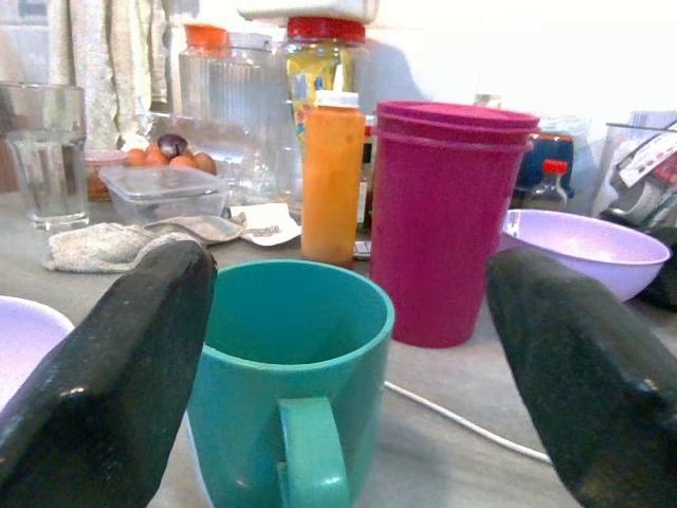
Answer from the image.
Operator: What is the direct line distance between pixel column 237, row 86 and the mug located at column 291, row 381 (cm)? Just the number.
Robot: 62.0
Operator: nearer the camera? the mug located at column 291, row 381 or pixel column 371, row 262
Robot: mug located at column 291, row 381
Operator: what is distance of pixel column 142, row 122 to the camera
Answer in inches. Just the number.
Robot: 31.7
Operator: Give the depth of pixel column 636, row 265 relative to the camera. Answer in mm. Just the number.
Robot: 316
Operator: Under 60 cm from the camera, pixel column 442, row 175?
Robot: Yes.
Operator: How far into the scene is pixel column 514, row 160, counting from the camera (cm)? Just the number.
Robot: 26.9
